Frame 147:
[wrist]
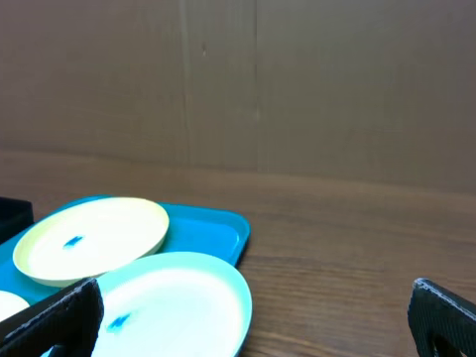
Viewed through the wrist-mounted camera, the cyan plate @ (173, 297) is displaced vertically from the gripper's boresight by 0.185 m down.
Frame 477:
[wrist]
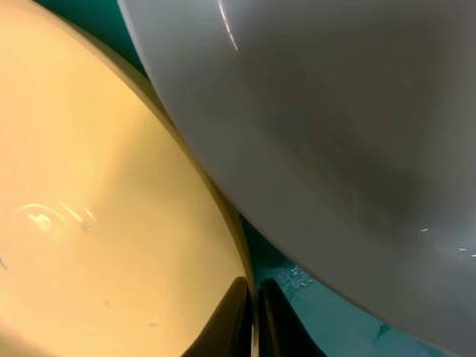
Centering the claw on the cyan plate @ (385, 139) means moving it 0.034 m to the right and 0.046 m up.
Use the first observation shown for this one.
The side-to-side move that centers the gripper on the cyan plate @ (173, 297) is 0.087 m to the left.
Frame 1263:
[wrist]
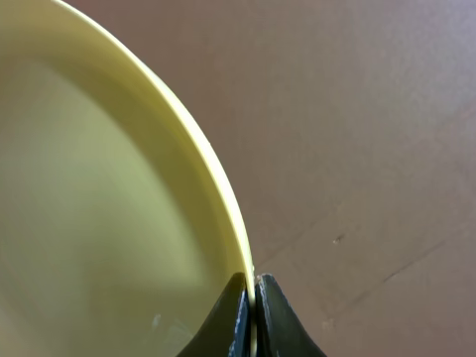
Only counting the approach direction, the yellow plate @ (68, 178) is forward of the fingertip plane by 0.048 m.
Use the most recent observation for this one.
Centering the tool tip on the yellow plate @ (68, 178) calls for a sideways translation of 0.077 m to the left.
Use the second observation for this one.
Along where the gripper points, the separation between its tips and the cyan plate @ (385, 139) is 0.008 m.
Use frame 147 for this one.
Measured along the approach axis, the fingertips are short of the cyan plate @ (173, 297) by 0.184 m.
